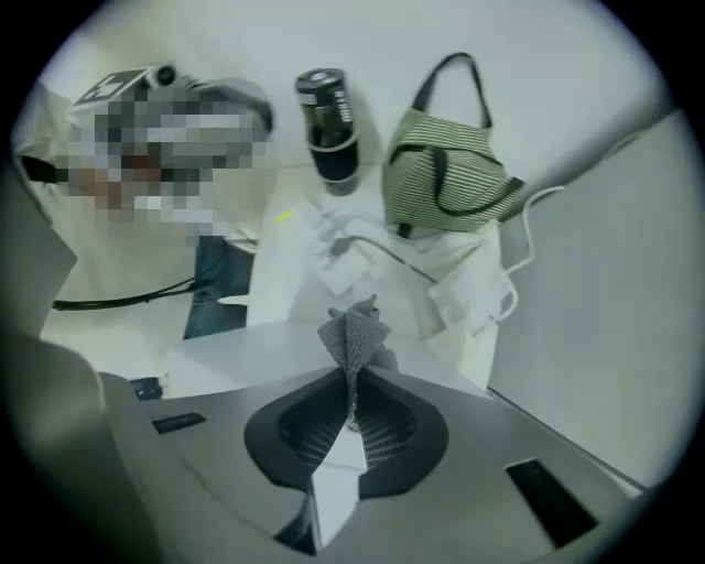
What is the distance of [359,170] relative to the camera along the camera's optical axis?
1.196 ft

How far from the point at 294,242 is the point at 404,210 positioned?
24.3 cm

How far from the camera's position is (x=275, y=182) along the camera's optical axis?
38.5cm

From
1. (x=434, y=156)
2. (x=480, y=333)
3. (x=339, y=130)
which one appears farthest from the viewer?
(x=480, y=333)

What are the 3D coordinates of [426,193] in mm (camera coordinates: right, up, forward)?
(114, 130, 221)

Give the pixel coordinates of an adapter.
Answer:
(340,245)

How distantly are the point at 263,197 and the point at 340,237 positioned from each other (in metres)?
0.25

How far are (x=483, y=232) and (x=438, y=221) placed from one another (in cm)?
15.7

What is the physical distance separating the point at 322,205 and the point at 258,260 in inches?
7.90

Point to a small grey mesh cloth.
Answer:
(355,331)

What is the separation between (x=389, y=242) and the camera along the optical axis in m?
0.34

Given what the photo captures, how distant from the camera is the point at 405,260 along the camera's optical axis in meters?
0.34

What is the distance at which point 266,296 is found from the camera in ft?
1.19

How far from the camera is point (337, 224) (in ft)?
1.13

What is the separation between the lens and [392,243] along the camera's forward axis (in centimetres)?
34.0

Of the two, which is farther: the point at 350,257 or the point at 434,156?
the point at 350,257

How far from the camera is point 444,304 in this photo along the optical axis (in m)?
0.32

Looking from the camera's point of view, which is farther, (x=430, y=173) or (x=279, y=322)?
(x=279, y=322)

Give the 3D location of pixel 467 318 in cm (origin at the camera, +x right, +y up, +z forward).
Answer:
(25.2, -8.4, 31.3)
